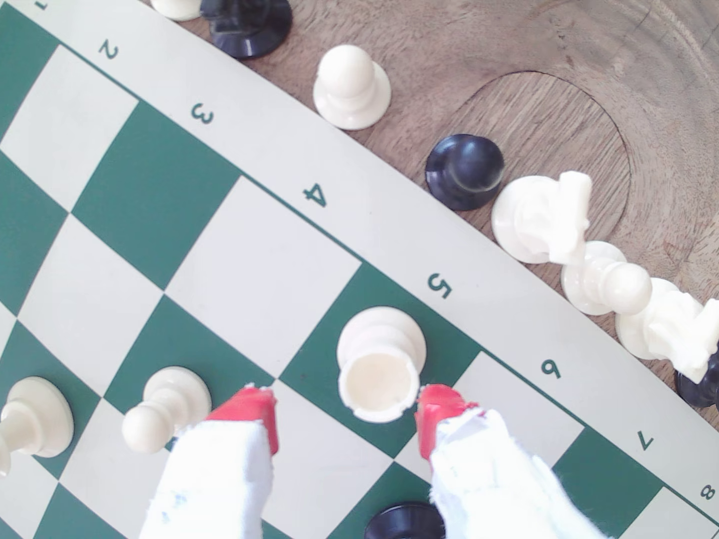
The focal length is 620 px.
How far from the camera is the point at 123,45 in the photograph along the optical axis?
5.94 inches

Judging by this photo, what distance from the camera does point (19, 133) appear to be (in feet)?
0.509

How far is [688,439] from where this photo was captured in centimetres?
15.1

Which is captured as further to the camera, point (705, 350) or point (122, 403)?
point (122, 403)

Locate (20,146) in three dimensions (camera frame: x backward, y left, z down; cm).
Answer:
(-15.5, 10.2, -3.8)

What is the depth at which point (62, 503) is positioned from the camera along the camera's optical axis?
164 millimetres

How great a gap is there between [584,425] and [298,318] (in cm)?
8.2

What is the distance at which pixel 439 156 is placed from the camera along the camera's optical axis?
14.5 centimetres

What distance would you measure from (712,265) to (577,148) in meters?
0.053

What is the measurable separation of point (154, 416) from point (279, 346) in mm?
38

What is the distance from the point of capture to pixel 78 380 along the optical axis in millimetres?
160

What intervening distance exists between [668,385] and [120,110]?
0.170m

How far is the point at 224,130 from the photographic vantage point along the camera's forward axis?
152 mm

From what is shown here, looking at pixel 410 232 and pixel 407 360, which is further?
pixel 410 232

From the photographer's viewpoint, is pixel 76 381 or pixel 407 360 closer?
pixel 407 360

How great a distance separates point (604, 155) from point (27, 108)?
0.544 feet

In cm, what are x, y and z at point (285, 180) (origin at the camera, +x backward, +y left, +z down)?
(-15.2, 1.8, -2.2)

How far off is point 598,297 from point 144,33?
0.139 meters

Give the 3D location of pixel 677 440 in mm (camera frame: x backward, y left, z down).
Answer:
(-151, -92, 49)

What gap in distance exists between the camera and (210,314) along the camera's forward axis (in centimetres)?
15.6

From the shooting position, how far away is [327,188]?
15.1cm
